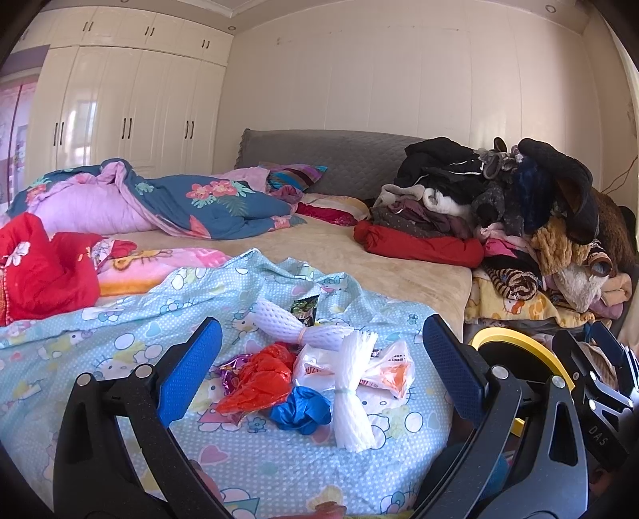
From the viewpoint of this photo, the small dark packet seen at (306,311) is 41.0 centimeters away.
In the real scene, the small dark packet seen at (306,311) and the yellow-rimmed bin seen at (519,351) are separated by 45.6 centimeters, point to point.
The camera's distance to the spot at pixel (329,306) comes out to 48.5 centimeters.
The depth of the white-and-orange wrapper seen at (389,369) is 28.1 centimeters.
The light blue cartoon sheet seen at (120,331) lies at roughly 28.7 centimeters from the camera.
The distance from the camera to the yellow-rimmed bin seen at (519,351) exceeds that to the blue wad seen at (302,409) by 13.4 centimeters.
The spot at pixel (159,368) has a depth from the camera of 6.6 centimeters.
